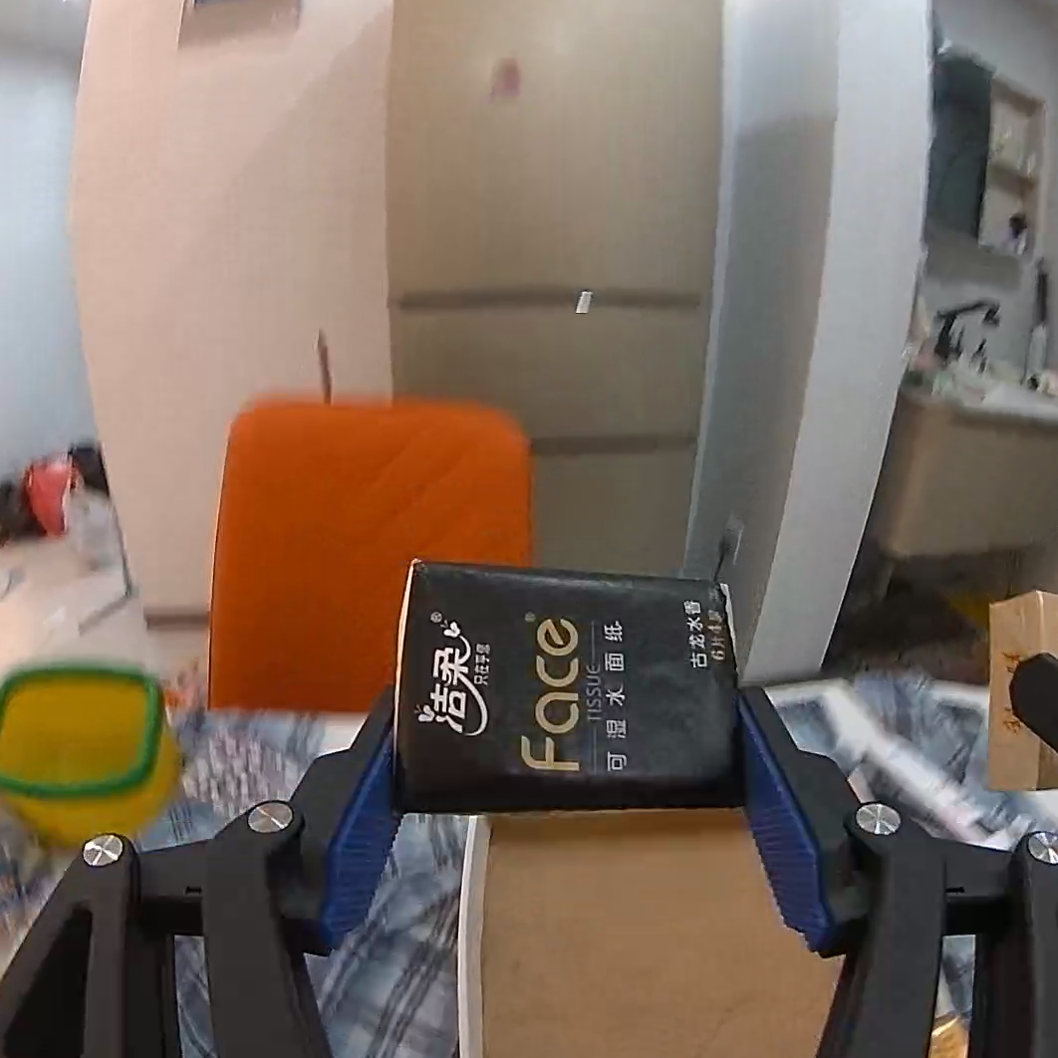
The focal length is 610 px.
Query: How far should the jaws open to grab the black tissue pack? Answer in a sentence.
Result: To grasp the black tissue pack, the gripper must open about 6.1 centimeters.
Query: Estimate the camera's range to the black tissue pack. Answer in a sentence.
Result: The distance from the camera to the black tissue pack comes out to 10.3 centimeters.
